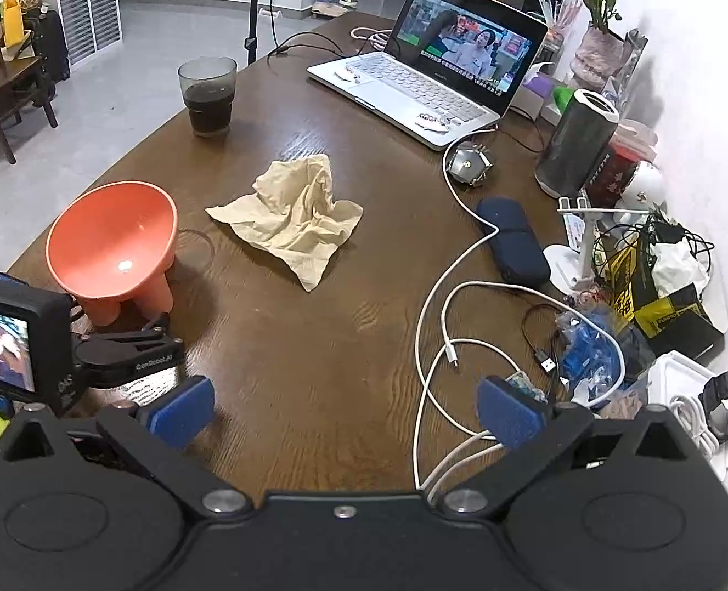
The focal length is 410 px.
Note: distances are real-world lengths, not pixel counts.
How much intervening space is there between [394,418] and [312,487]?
9.7cm

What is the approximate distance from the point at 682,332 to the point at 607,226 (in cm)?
26.9

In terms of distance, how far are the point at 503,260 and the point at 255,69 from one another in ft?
1.909

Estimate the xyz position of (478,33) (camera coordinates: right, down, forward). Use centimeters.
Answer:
(21.8, -48.8, 63.5)

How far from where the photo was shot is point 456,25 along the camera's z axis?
25.62 inches

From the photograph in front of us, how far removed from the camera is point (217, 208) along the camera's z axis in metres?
0.467

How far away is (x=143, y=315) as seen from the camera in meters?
0.364

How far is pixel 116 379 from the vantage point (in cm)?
25.7

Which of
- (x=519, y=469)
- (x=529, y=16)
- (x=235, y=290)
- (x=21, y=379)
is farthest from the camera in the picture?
(x=529, y=16)

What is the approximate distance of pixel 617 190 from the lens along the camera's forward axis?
52.5 centimetres

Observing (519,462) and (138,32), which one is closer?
(519,462)

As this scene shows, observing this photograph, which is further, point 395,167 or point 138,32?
point 138,32

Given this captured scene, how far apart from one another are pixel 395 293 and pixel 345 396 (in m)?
0.129

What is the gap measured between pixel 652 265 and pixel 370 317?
32.3cm

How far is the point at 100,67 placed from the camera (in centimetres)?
205.0

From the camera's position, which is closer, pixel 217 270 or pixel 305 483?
pixel 305 483

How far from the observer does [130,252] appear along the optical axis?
37.8 cm

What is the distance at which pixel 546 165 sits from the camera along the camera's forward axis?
574mm

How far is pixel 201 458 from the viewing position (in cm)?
30.7

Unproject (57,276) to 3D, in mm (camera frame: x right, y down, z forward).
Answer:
(-279, -18, 301)

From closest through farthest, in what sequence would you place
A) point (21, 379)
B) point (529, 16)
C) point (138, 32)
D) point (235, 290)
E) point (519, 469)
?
point (519, 469) < point (21, 379) < point (235, 290) < point (529, 16) < point (138, 32)

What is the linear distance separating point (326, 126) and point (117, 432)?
0.604m

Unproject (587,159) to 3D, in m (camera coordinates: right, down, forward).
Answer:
(0.319, -0.192, 0.501)
